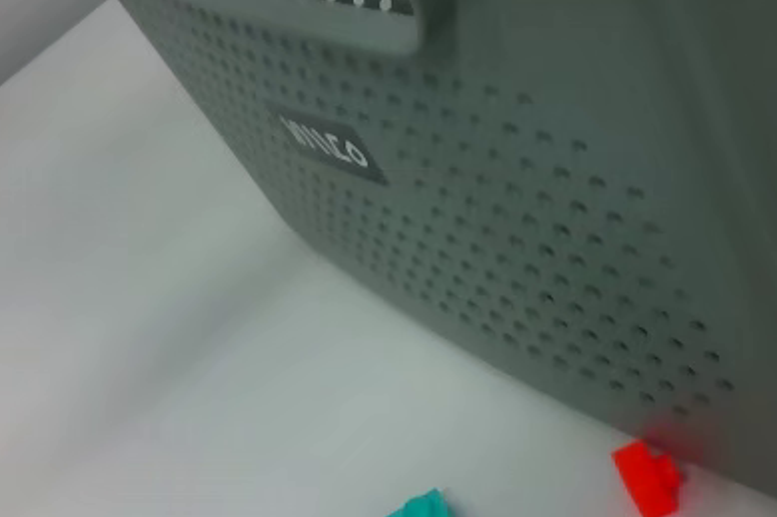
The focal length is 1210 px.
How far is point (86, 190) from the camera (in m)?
0.636
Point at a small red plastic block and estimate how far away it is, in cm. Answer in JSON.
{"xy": [652, 478], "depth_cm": 32.9}
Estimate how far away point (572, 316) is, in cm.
30.3
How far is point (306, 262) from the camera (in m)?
0.497
